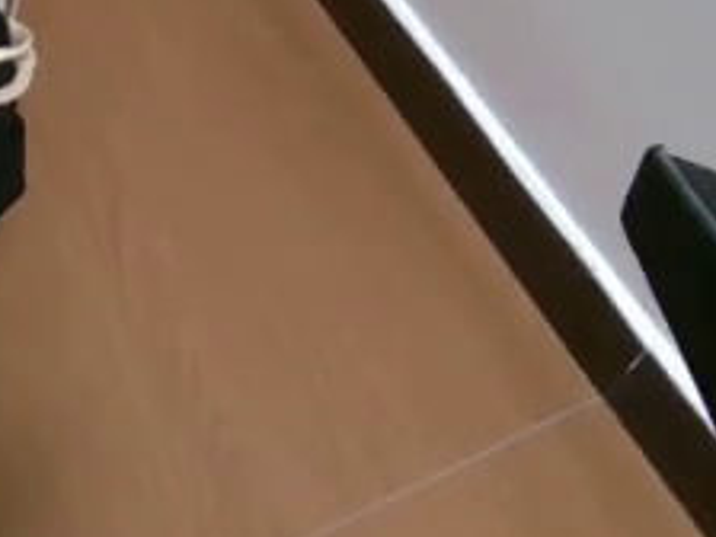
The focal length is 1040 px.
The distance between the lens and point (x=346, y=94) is 103 centimetres.
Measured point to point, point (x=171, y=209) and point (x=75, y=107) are 15 centimetres apart.
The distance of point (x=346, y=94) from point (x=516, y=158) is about 21 centimetres.
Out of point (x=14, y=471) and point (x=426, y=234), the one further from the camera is point (x=426, y=234).
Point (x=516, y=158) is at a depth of 90 centimetres.
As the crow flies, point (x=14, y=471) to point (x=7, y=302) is 15 centimetres.
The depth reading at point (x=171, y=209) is 93 centimetres.
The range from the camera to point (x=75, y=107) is 97 centimetres.
